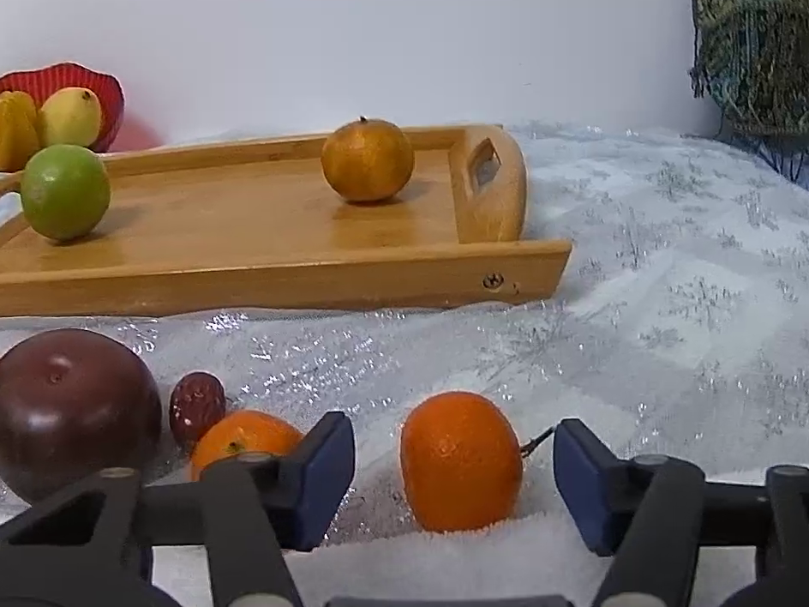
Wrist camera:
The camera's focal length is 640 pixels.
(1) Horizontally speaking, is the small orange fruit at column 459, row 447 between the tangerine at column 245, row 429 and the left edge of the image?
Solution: no
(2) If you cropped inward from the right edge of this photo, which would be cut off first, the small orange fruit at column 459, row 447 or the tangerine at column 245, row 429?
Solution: the small orange fruit
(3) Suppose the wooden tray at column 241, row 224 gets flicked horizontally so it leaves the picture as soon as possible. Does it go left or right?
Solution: left
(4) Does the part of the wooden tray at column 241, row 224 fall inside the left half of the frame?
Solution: yes
